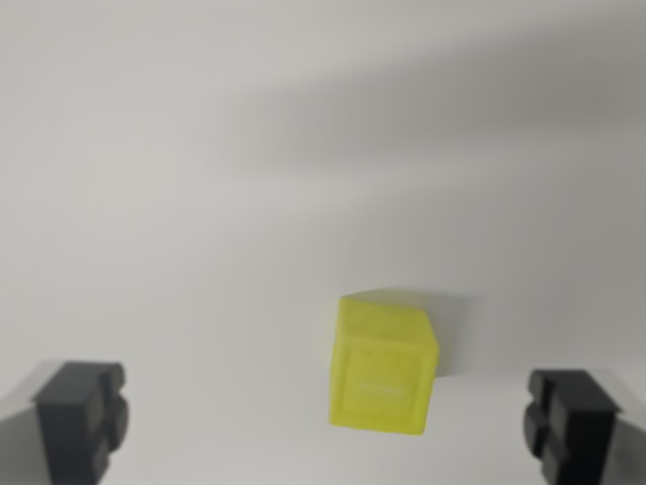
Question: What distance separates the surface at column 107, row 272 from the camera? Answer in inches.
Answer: 12.6 inches

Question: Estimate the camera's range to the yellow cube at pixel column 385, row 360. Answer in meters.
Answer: 0.277 meters

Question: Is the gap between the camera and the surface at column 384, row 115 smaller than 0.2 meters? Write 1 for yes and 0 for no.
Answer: 0

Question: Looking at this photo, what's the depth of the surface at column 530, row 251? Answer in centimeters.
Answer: 31.1 centimeters

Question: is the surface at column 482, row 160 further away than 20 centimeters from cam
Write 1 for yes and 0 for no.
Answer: 1

